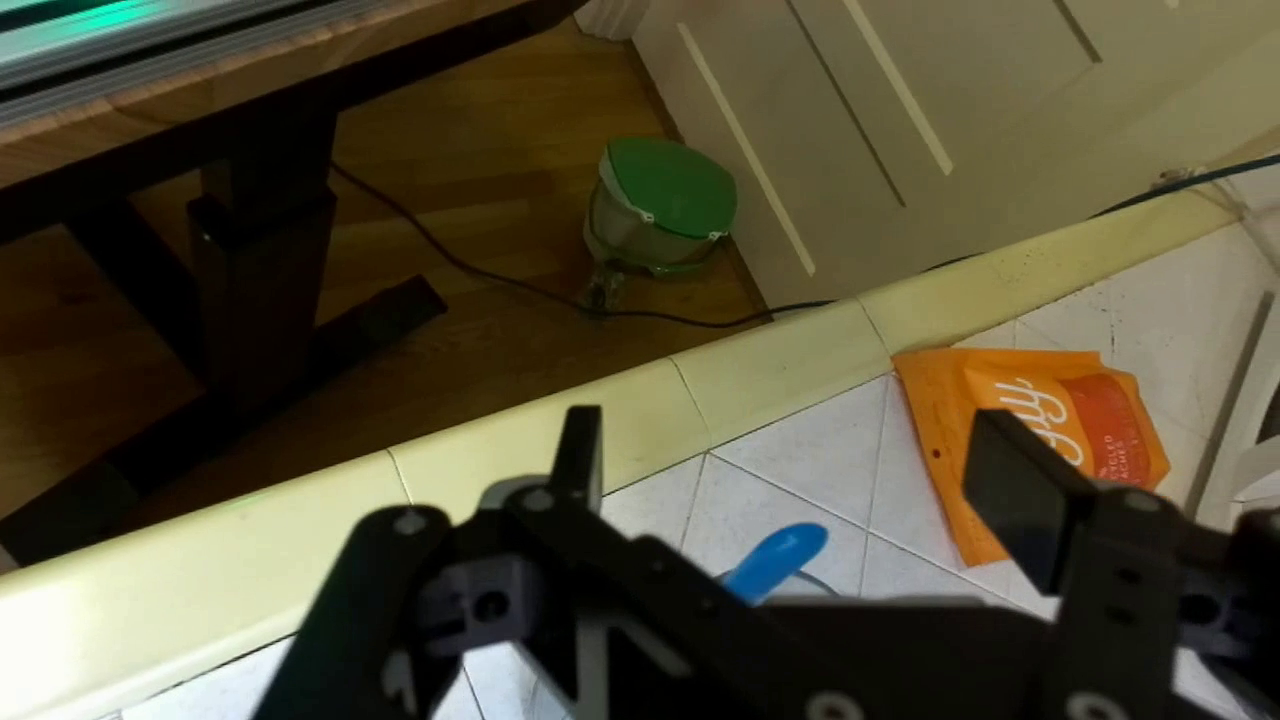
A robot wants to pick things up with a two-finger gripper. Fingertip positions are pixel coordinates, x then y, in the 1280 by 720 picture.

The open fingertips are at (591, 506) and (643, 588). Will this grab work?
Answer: No

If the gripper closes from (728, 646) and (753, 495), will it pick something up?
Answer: Yes

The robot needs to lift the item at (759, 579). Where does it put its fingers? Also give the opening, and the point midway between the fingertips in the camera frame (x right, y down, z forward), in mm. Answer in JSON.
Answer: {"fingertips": [[697, 524], [774, 603]], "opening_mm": 33, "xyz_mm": [26, 59, 214]}

